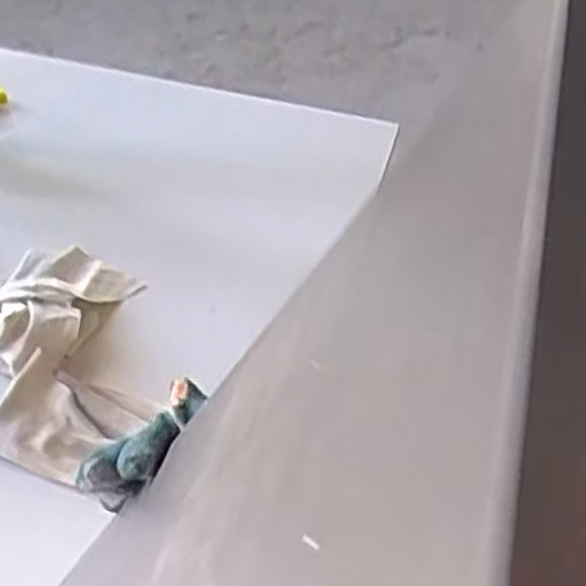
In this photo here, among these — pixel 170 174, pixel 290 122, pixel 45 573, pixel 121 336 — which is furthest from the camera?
pixel 290 122

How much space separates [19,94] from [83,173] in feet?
0.91

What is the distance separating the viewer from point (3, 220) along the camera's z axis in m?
1.03

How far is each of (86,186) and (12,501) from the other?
0.46 m

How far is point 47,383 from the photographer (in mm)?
802

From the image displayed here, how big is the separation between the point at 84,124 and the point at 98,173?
0.24m

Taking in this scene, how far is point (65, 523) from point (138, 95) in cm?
68.8

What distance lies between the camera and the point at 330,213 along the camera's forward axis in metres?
1.10

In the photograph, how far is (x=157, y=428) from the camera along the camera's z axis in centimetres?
50.0

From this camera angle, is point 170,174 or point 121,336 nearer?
point 121,336

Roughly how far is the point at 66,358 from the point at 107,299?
9.4cm

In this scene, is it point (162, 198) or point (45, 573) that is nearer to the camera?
point (45, 573)

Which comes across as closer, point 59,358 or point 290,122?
point 59,358

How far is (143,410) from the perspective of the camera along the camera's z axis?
803 mm

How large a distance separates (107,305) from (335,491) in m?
0.56

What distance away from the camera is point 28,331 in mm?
815

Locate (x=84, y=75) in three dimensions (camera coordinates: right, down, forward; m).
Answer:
(-0.283, -0.295, 1.222)

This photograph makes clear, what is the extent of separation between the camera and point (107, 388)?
81.5 centimetres

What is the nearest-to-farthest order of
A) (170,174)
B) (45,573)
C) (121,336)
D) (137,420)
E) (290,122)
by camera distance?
(45,573)
(137,420)
(121,336)
(170,174)
(290,122)

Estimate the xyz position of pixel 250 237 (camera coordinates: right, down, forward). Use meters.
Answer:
(-0.052, -0.068, 1.109)

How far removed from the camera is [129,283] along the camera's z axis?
0.94 m

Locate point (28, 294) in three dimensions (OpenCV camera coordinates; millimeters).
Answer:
(-250, 1, 850)

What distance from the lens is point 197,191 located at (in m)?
1.07
